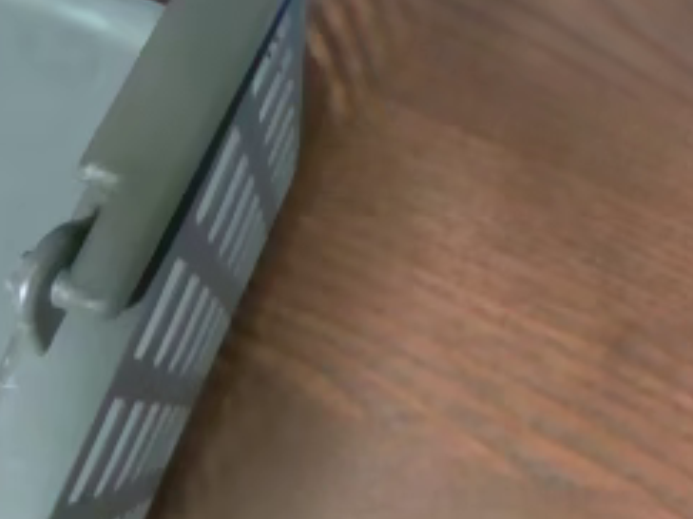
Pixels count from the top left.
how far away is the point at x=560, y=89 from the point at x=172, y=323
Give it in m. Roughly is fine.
My estimate is 0.26 m.

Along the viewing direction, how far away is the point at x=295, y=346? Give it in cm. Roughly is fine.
Close to 43 cm.

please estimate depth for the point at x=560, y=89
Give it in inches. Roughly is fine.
18 in or so.

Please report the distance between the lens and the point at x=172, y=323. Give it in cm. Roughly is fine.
About 27 cm from the camera.

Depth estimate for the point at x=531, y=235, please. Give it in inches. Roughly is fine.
17 in or so.

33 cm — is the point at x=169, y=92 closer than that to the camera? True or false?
True.

